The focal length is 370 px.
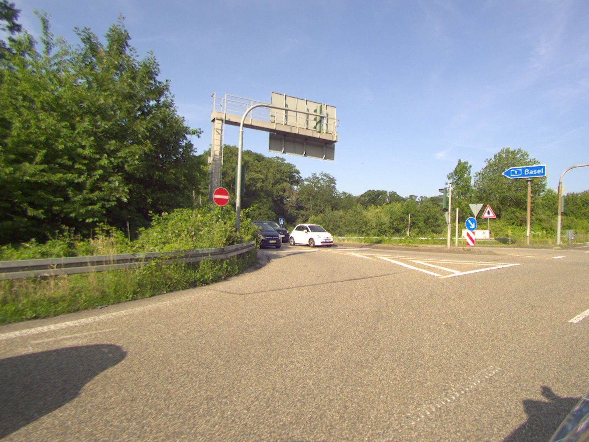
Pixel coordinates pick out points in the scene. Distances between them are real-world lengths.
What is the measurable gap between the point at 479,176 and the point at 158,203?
43.3 m

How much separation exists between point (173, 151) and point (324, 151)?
40.9ft

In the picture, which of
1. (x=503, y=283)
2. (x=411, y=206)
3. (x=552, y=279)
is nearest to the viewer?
(x=503, y=283)

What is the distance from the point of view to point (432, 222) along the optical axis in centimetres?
7862

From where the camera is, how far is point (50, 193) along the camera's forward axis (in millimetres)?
10674

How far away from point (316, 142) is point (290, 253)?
8880 millimetres

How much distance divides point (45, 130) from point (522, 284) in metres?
13.8

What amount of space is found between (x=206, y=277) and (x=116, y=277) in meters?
2.36

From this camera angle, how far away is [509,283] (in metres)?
9.00

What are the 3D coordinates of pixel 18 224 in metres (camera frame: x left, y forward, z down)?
(7.35, 9.85, 0.08)

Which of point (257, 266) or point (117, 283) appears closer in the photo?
point (117, 283)

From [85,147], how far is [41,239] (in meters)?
2.99

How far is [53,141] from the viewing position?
10.3 m

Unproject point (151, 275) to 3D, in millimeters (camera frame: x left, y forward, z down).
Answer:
(3057, 7861, 1111)

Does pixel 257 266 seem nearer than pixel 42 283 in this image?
No

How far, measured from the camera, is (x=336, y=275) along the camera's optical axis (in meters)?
10.6

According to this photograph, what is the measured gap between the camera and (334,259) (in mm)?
14954

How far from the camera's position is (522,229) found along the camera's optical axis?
4037cm

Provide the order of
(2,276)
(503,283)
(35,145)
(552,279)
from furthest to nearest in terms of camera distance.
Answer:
(35,145) → (552,279) → (503,283) → (2,276)

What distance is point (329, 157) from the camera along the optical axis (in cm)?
2403

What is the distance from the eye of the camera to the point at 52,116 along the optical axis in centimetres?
1108

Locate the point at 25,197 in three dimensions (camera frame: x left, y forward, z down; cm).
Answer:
(721, 993, -60)

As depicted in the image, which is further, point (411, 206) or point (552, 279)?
point (411, 206)
